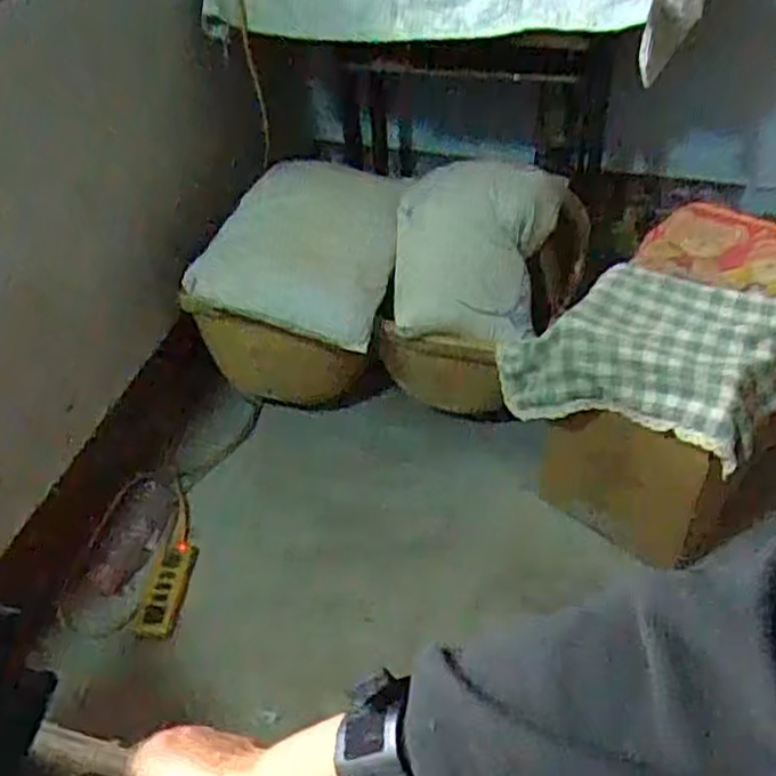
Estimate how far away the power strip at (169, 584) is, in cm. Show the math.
Opposite edges: (188, 541), (148, 638)
Physical span ≈ 17.5 cm
Span in pixels = √((188 − 148)² + (638 − 541)²) = 105 px
Focal length ≈ 800 px
Distance = focal length × physical span / span in pixels = 800 × 17.5 / 105 = 133.3 cm
